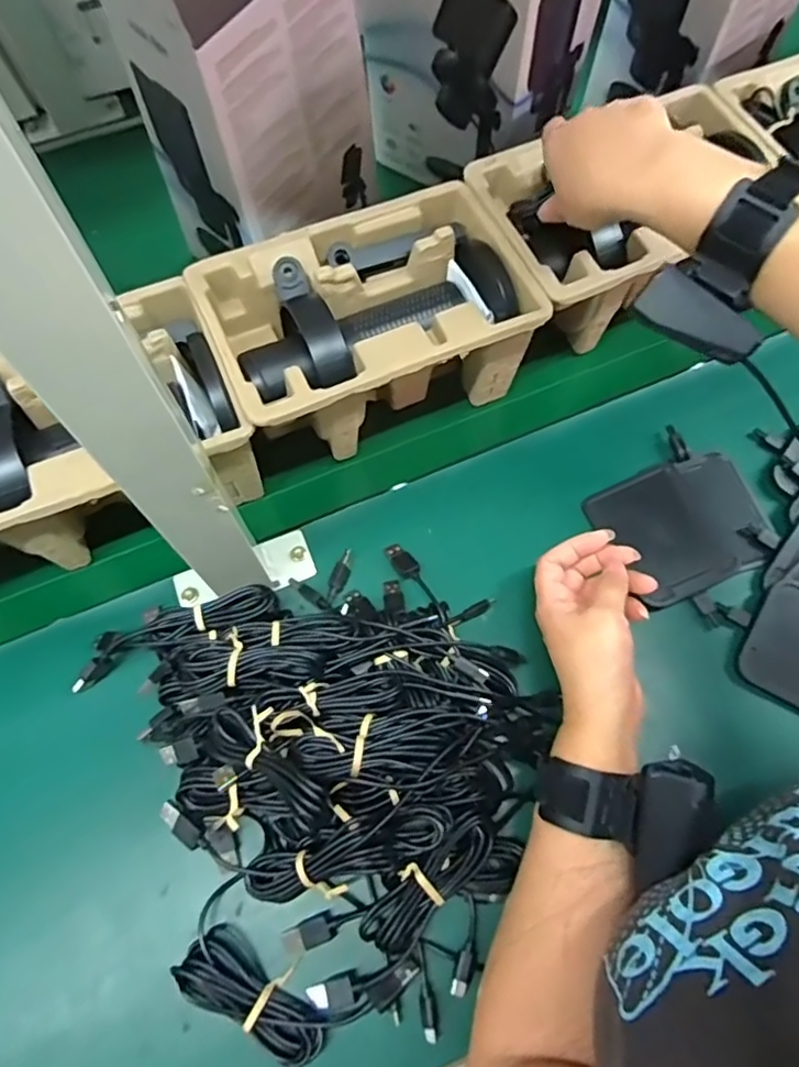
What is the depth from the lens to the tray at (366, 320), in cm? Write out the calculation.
Opposite edges: (227, 383), (524, 266)
True size across the line of sight ≈ 24.4 cm
Size in pixels = √((524 - 227)² + (383 - 266)²) = 319 px
Focal length ≈ 650 px
Depth = focal length × true size / size in pixels = 650 × 24.4 / 319 = 49.7 cm
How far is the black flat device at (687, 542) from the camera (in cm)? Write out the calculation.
Opposite edges: (593, 528), (731, 461)
True size across the line of sight ≈ 11.6 cm
Size in pixels = √((731 - 593)² + (528 - 461)²) = 153 px
Depth = focal length × true size / size in pixels = 650 × 11.6 / 153 = 49.3 cm
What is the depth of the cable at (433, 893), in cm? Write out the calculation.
Opposite edges: (480, 823), (373, 943)
True size across the line of sight ≈ 9.4 cm
Size in pixels = √((480 - 373)² + (943 - 823)²) = 161 px
Depth = focal length × true size / size in pixels = 650 × 9.4 / 161 = 38.0 cm
